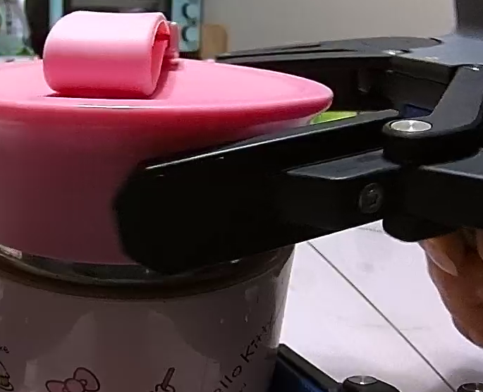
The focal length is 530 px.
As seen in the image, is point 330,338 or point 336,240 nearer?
point 330,338

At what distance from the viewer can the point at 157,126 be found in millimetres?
82

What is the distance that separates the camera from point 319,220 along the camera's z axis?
87 millimetres

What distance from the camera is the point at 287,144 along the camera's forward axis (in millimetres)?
87

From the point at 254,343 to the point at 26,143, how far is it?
0.195ft

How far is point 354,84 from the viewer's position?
170mm

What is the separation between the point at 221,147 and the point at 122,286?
2.9 centimetres

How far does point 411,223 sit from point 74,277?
0.197 ft

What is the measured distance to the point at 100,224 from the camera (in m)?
0.085

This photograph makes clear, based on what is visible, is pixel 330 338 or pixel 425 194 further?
pixel 330 338

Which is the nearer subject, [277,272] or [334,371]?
[277,272]

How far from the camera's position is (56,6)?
106.7 centimetres

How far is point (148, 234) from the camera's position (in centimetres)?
8.4

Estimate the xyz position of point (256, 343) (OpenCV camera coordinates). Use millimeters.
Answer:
(4, 30, 106)

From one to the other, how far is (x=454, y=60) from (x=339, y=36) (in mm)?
1057

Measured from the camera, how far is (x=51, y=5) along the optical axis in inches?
41.92

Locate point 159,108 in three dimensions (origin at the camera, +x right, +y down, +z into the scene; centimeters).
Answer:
(-1.2, -1.4, 8.1)
